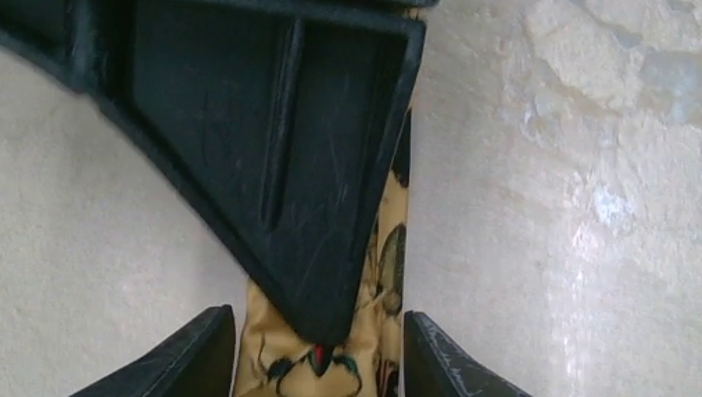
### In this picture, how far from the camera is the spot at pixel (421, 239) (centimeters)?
17.2 cm.

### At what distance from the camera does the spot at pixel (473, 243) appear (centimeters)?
17.2 cm.

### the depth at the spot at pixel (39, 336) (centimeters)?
16.5 cm.

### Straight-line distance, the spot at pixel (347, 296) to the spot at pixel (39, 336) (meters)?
0.093 m.

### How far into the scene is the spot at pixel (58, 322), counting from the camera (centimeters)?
16.6 cm.

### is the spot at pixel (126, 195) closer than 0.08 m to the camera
No.

